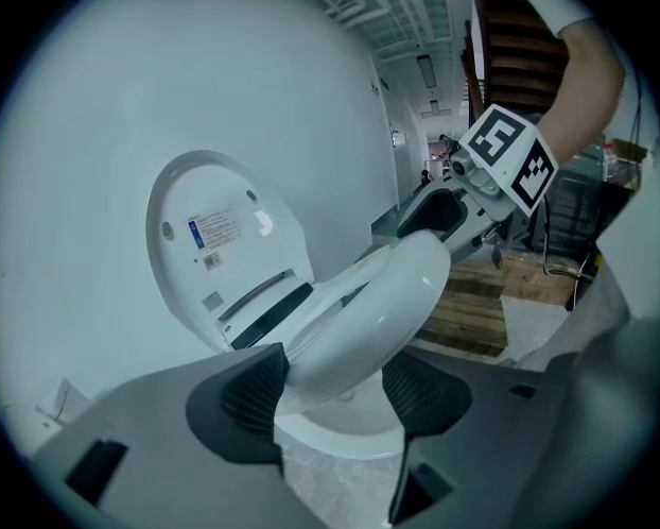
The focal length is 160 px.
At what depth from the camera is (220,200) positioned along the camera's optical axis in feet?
1.33

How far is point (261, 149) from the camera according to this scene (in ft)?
1.74

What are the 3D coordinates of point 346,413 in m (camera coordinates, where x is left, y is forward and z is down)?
(-0.052, 0.412, 0.490)

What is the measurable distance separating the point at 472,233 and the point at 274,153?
73.2 cm

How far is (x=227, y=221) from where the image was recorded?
42.1 centimetres

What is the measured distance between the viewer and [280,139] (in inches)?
23.01

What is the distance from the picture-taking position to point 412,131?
253.7cm

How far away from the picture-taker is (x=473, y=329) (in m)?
0.60

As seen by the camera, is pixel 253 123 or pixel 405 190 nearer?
pixel 253 123

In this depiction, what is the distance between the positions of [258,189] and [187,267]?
0.31 meters

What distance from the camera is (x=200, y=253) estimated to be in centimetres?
36.6

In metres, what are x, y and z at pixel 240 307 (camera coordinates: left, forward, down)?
(0.292, 0.476, 0.140)

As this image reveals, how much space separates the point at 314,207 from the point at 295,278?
0.42 meters

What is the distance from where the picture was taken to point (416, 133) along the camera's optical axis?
9.535 feet

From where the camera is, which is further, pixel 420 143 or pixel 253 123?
pixel 420 143

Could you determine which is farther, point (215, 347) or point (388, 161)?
point (388, 161)

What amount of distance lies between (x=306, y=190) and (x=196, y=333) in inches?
28.34
